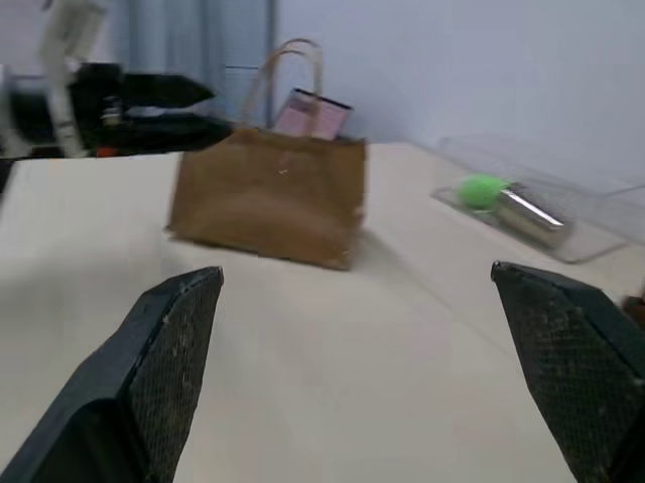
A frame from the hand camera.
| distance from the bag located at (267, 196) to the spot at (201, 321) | 30.6 centimetres |
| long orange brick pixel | long orange brick not found |
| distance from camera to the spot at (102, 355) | 6.3 centimetres |
